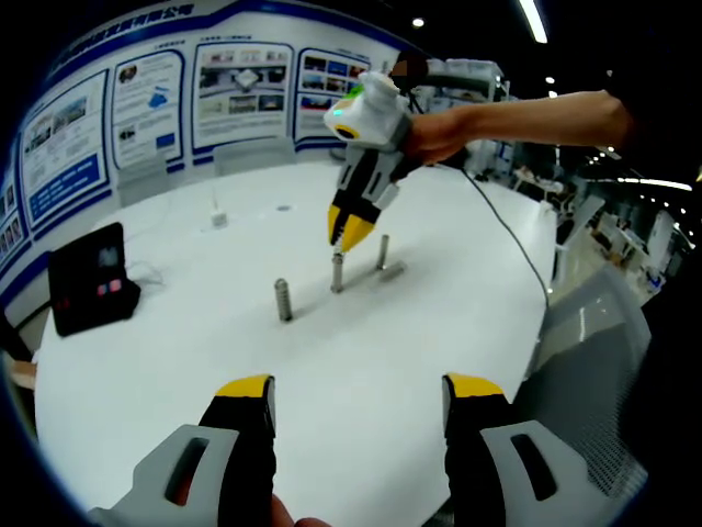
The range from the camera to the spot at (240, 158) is 36 inches.
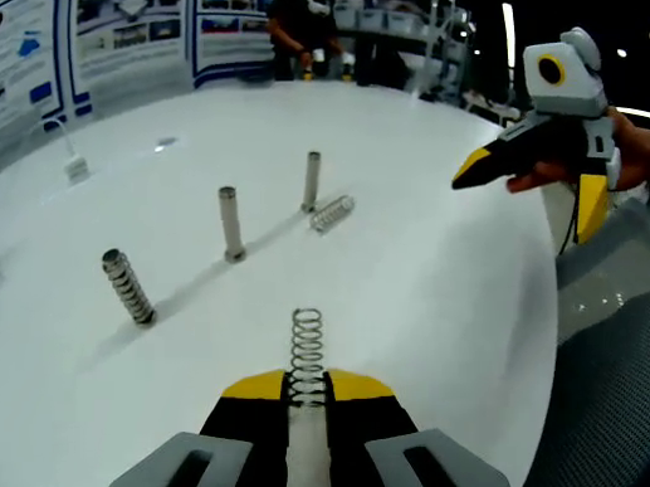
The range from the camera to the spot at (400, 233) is 10 inches.
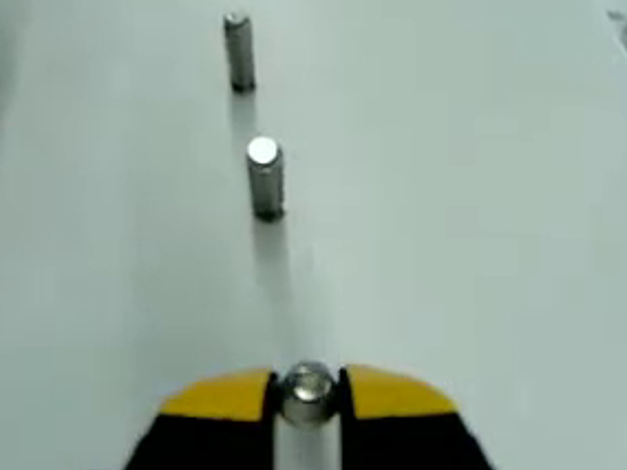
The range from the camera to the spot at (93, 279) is 9 inches.
